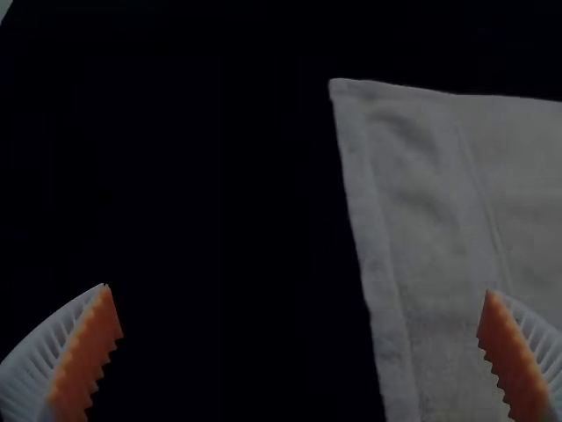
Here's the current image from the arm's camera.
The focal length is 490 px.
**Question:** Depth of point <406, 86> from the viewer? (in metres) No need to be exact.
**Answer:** Around 0.32 m.

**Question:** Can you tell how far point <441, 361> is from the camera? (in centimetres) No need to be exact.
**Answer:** 23 cm from the camera.

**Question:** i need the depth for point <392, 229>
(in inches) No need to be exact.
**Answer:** That's 10 in.

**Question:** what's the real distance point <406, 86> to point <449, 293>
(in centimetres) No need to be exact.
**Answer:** Around 15 cm.

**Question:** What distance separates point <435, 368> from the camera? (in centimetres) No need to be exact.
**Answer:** About 22 cm.

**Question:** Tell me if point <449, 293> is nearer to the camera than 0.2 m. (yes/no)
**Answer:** No

